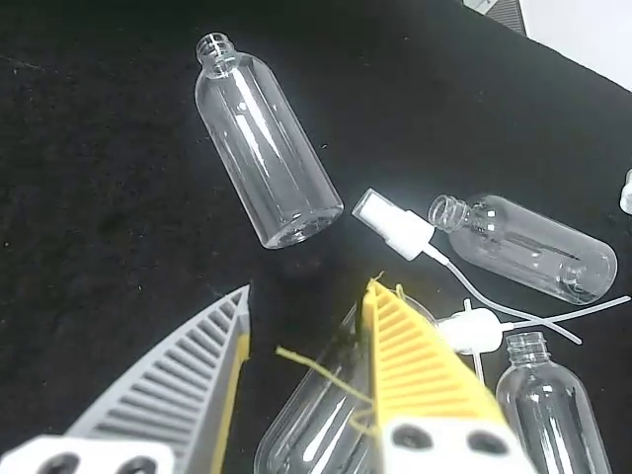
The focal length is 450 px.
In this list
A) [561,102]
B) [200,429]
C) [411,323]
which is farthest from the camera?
[561,102]

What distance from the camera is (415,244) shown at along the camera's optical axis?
23.4cm

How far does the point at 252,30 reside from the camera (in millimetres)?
285

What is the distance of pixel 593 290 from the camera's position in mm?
264

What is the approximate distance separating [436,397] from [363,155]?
20.1cm

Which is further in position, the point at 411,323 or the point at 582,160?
the point at 582,160

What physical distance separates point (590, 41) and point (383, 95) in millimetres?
923

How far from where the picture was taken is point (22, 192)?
0.634ft

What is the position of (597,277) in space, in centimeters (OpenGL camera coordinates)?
(17.0, -2.7, -26.1)

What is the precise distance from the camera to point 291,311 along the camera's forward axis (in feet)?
0.70

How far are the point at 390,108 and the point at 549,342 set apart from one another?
17.5 cm

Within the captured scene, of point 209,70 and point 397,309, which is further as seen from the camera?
point 209,70

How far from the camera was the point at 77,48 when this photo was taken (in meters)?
0.23

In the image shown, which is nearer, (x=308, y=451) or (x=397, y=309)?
(x=397, y=309)

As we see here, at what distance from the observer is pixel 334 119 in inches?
10.93

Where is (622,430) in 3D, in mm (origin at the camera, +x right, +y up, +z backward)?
(185, -116, -259)

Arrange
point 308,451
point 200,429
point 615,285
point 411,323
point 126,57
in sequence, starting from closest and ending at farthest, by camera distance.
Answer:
point 200,429 < point 411,323 < point 308,451 < point 126,57 < point 615,285

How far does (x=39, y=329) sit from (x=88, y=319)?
0.056ft

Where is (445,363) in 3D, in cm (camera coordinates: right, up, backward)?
(3.1, -2.9, -9.9)

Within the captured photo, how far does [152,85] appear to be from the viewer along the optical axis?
0.24 metres

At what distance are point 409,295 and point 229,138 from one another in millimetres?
125

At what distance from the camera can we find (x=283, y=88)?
273mm

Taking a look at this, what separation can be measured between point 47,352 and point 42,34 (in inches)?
6.38
